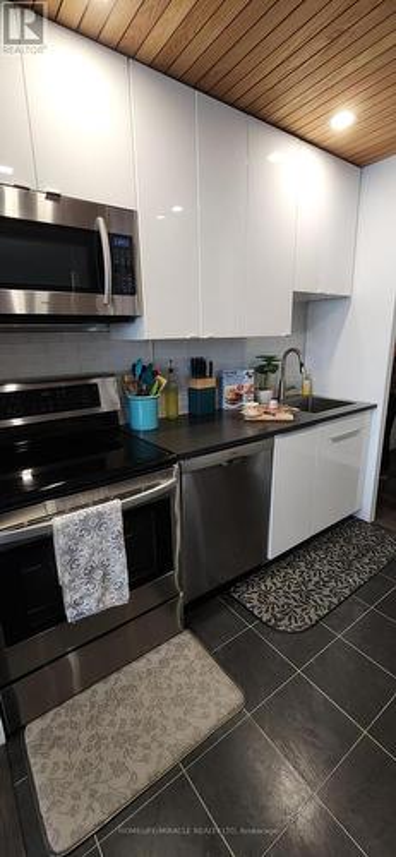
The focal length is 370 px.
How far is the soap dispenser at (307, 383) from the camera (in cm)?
273.6
